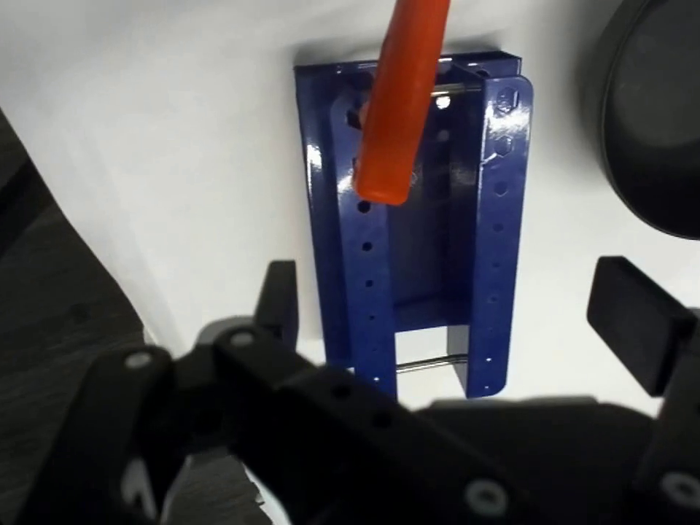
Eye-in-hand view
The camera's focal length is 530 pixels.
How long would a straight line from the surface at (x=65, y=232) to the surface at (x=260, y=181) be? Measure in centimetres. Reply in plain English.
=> Roughly 145.9 centimetres in a straight line.
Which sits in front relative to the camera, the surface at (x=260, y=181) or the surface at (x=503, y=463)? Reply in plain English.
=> Going with the surface at (x=503, y=463).
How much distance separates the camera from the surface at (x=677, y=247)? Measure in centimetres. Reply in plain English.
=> Its depth is about 33.7 centimetres.
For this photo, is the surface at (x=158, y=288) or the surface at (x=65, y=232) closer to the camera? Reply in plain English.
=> The surface at (x=158, y=288) is closer.
